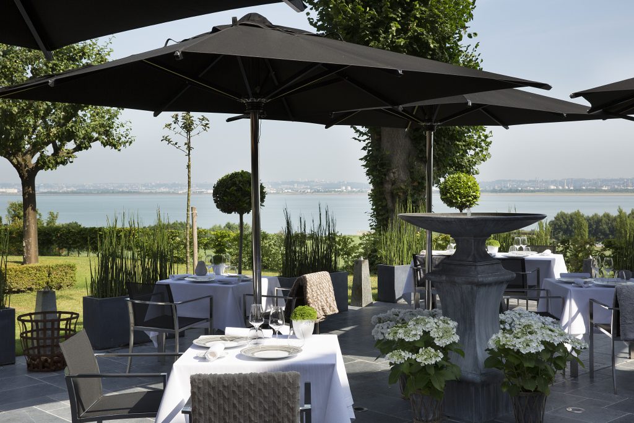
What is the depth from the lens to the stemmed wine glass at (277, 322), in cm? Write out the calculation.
Edge pixels: (276, 305), (276, 335)
Real size across the line of sight ≈ 17.5 cm
Size in pixels = 335 - 305 = 30 px
Focal length ≈ 590 px
Depth = focal length * real size / size in pixels = 590 * 17.5 / 30 = 344.2 cm
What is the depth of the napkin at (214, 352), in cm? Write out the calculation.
Edge pixels: (205, 359), (224, 344)
Real size across the line of sight ≈ 12.5 cm
Size in pixels = sqrt((224 - 205)^2 + (359 - 344)^2) = 24 px
Depth = focal length * real size / size in pixels = 590 * 12.5 / 24 = 307.3 cm
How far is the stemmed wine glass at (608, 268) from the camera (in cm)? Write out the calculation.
Edge pixels: (605, 257), (608, 277)
Real size across the line of sight ≈ 20.3 cm
Size in pixels = sqrt((608 - 605)^2 + (277 - 257)^2) = 20 px
Depth = focal length * real size / size in pixels = 590 * 20.3 / 20 = 598.9 cm
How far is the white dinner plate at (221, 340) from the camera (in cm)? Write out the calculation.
Edge pixels: (193, 341), (248, 342)
Real size across the line of sight ≈ 31.9 cm
Size in pixels = sqrt((248 - 193)^2 + (342 - 341)^2) = 55 px
Depth = focal length * real size / size in pixels = 590 * 31.9 / 55 = 342.2 cm
